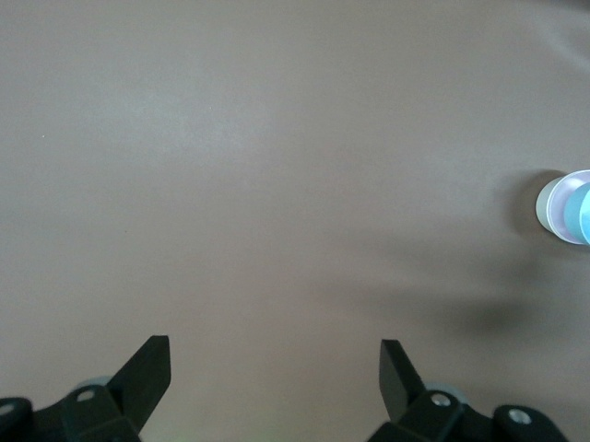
**Question:** Where along the depth axis is point (160,109), counting from the camera? Reply in plain English.
**Answer:** It's about 59.8 cm away.

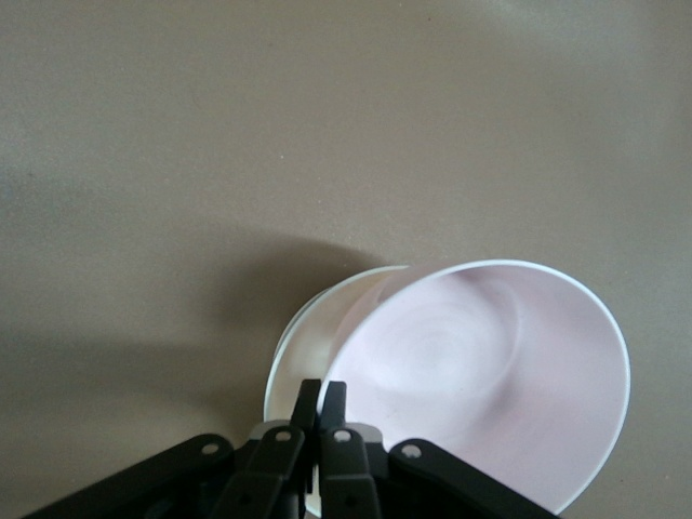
**Question:** Where along the depth axis is point (88,404), counting from the camera? Reply in plain English.
**Answer:** It's about 18.4 cm away.

